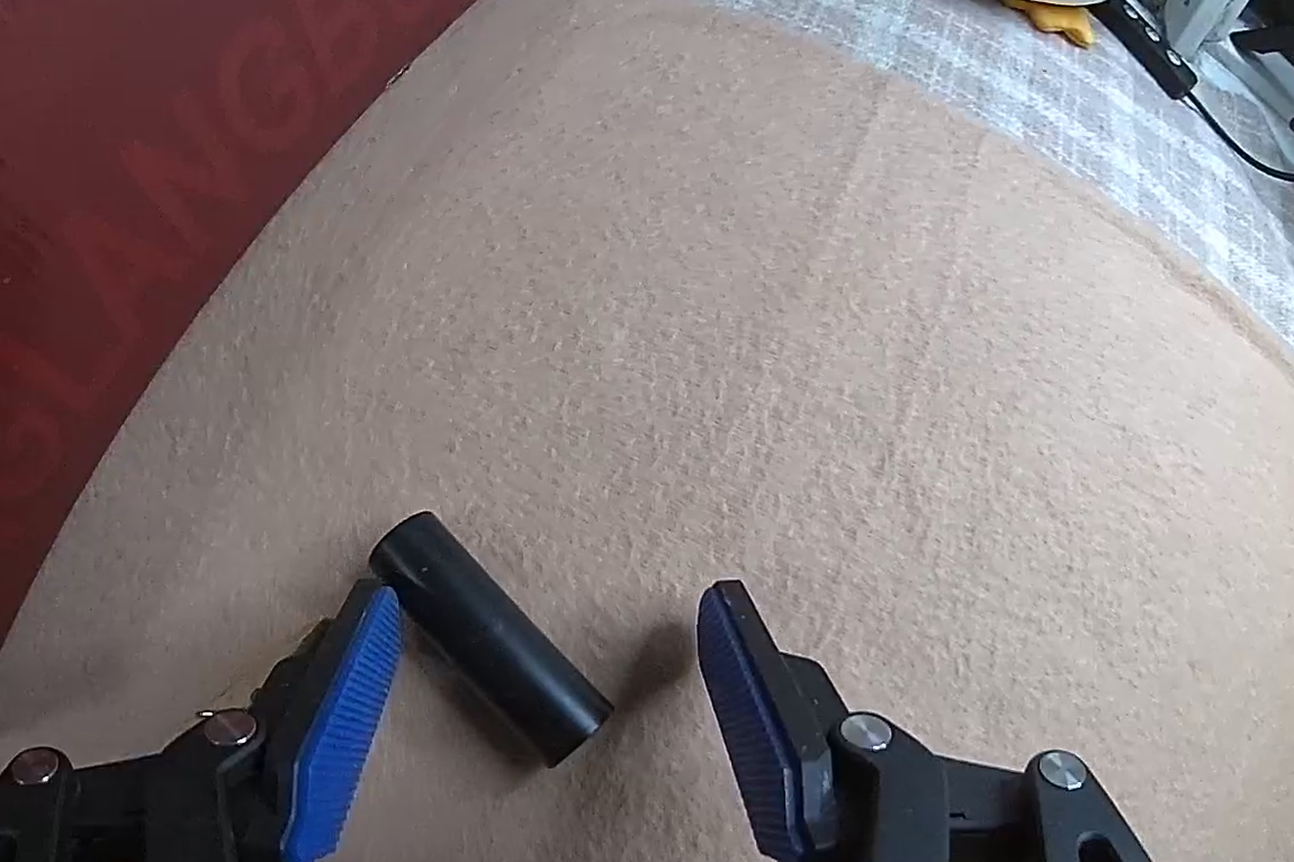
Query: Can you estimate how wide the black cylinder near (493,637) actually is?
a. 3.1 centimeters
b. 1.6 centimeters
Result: b
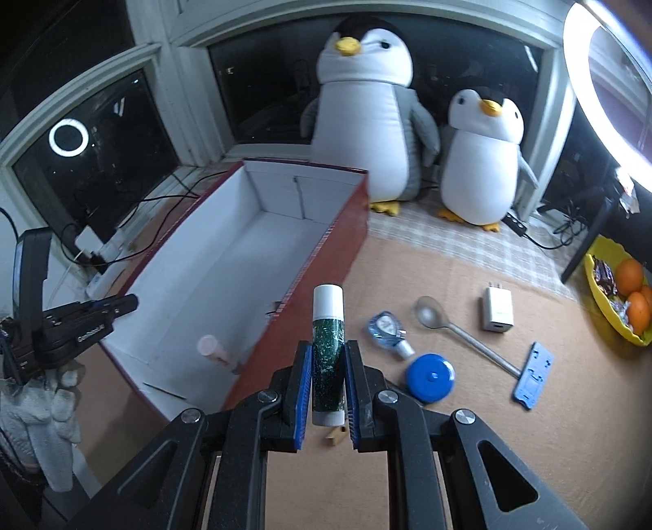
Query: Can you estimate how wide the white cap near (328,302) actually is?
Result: 1.6 centimeters
